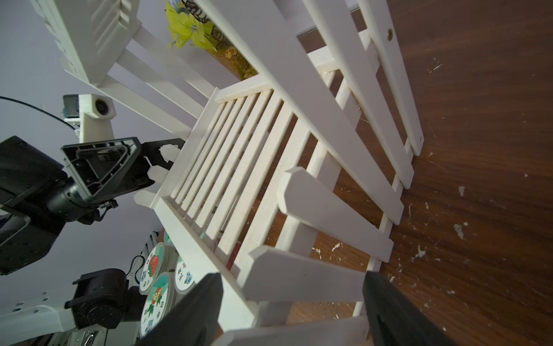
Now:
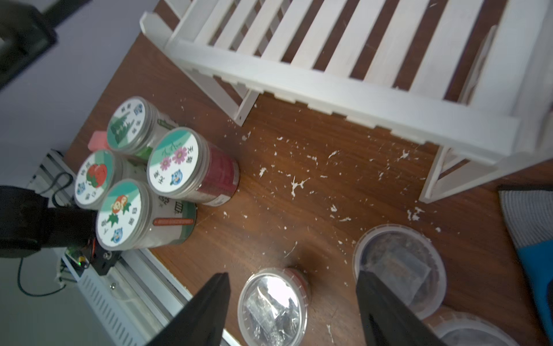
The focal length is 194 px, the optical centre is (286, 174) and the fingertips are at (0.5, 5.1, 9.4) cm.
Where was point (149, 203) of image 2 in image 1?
[169, 299]
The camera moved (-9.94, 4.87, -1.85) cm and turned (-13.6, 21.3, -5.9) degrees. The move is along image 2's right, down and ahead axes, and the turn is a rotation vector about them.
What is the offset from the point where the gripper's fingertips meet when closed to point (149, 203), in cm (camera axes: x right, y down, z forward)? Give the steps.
Match in image 1: (169, 299)
Lens distortion: small
Corrected for the turn = (169, 299) rotated by (13.6, -21.3, 5.9) degrees = (49, 255)
Parallax in x = 49 - 149 = -100 px
Pixels from centre = 49 - 286 = -237 px
Depth = (focal length * move right - pixels from centre * move ahead) / parallax = (194 * (-9.94) - (-237) * (-1.85)) / (-100) = (-1928.36 - 438.45) / (-100) = -2366.81 / (-100) = 23.7 cm
Right of the camera ~ -16.9 cm
Down from the camera ~ 3.3 cm
Offset = (right, down, depth) - fingertips = (-16.9, 3.3, 23.7) - (0.5, 5.1, 9.4) = (-17.4, -1.8, 14.3) cm
Between the fingers? no
